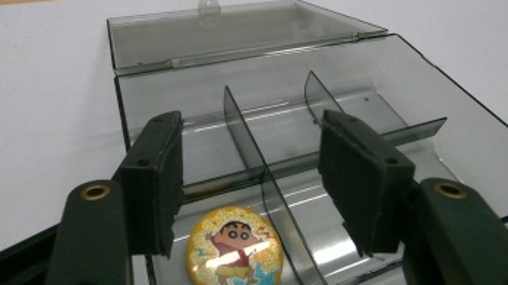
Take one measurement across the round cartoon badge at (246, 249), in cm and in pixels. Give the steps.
Physical size ≈ 4.3 cm
Edges: (188, 249), (281, 249)
Size in the image = 281 - 188 = 93 px
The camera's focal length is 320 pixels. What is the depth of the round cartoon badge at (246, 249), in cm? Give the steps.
Distance = focal length × physical size / size in the image = 320 × 4.3 / 93 = 14.8 cm
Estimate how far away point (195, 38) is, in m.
0.263
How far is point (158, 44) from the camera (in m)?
0.253
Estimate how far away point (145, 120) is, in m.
0.193
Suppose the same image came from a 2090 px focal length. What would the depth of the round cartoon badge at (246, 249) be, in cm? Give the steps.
Distance = focal length × physical size / size in the image = 2090 × 4.3 / 93 = 96.6 cm
